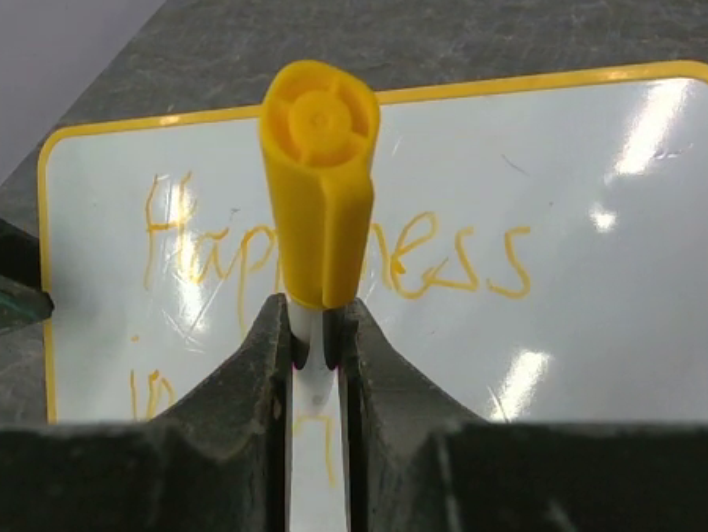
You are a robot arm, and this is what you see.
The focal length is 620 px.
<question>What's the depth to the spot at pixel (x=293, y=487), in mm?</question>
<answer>293 millimetres.</answer>
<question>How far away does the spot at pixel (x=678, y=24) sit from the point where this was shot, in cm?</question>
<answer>44.7 centimetres.</answer>
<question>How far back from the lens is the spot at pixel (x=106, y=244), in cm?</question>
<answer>31.2 centimetres.</answer>
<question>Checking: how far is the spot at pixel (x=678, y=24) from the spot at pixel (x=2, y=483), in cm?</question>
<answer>52.2 centimetres.</answer>
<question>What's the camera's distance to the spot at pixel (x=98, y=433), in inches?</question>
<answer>1.4 inches.</answer>
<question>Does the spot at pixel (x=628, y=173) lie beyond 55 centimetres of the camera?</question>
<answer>No.</answer>
